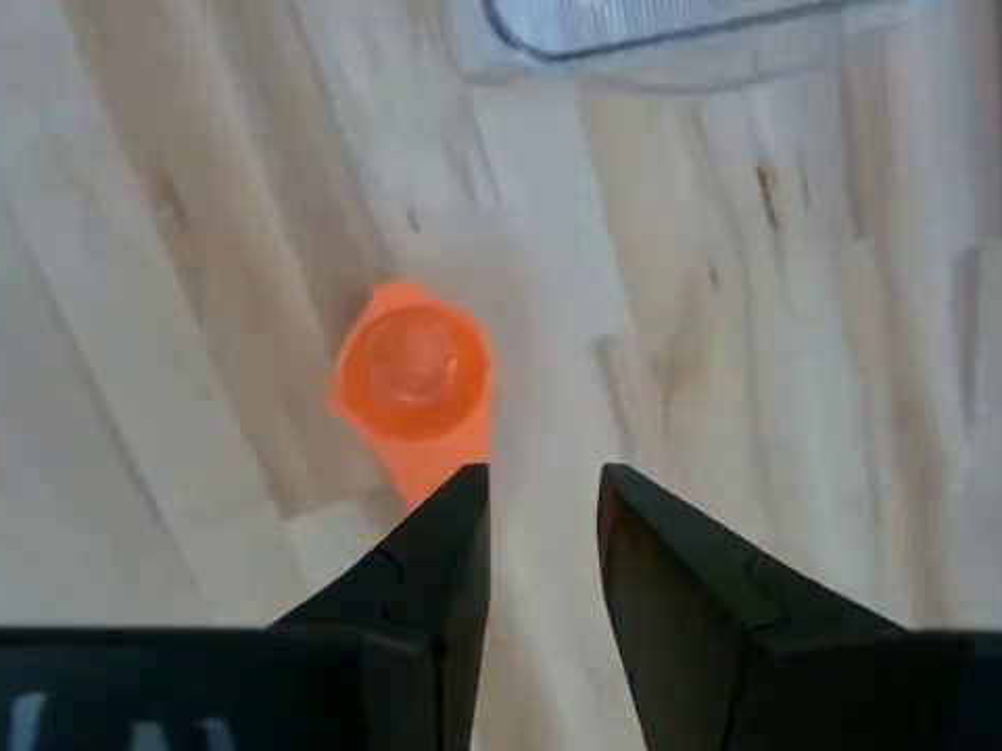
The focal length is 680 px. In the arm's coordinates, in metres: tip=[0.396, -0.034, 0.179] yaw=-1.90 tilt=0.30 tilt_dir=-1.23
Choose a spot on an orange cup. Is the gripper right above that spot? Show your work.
Orange cup: at (412, 374)
Where the gripper would land: (409, 355)
Error right in the image ≈ 0.001 m
Error up in the image ≈ -0.008 m
Image right, in the arm's axes = (cos(yaw), sin(yaw)) = (cos(-1.90), sin(-1.90)) = (-0.323, -0.946)
Image up, in the arm's axes = (-sin(yaw), cos(yaw)) = (0.946, -0.323)
Move = error right × image right + error up × image up = 0.001 × (-0.323, -0.946) + (-0.008) × (0.946, -0.323) = (-0.008, 0.002) m
Goal = tip + move = (0.396, -0.034) + (-0.008, 0.002) = (0.388, -0.032) m
Distance to move = √((-0.008)² + 0.002²) = 0.008 m
Lined up (within 0.02 m)? 0.008 < 0.02, so yes
